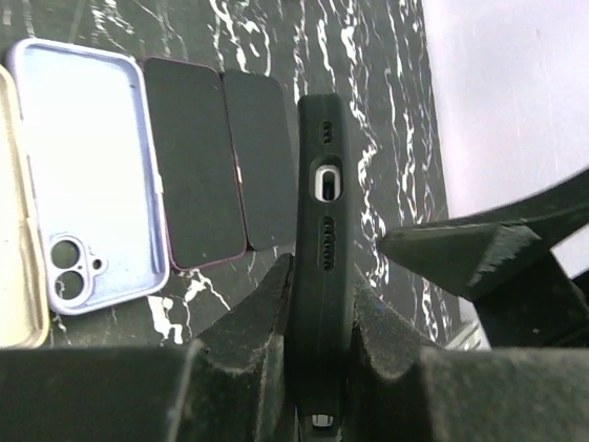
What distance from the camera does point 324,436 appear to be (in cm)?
10.1

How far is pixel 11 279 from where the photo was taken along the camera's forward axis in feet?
0.787

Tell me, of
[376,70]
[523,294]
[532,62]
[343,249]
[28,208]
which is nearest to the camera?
[343,249]

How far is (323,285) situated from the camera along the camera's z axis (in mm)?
94

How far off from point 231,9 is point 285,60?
70 mm

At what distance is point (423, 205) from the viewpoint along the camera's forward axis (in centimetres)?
63.8

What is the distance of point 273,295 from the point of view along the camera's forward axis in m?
0.108

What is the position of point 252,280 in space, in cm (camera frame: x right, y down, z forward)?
(-3.3, 4.9, 37.6)

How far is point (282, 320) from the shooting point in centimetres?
9.4

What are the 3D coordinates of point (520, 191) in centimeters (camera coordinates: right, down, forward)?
(34.5, -4.5, 66.7)

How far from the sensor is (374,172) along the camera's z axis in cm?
53.7

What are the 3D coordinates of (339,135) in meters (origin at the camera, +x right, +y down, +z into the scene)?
(0.011, -0.020, 0.109)

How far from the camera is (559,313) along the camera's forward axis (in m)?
0.204

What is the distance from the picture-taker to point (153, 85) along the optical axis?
1.013 ft

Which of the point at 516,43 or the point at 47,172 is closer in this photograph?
the point at 47,172

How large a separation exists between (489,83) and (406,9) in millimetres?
170

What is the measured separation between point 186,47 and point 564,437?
0.355 m

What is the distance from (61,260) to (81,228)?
0.069 feet

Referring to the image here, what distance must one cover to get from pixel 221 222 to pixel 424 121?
17.02 inches

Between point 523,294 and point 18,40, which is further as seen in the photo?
point 18,40

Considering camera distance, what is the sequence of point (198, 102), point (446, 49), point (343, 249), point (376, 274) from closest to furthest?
point (343, 249) → point (198, 102) → point (376, 274) → point (446, 49)

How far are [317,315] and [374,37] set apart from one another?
0.542 m

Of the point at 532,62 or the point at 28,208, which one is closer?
the point at 28,208
